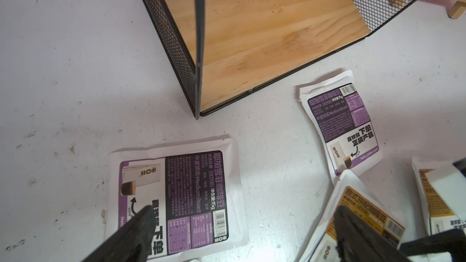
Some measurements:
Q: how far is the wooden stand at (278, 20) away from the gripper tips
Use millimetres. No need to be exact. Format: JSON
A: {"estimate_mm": 228}
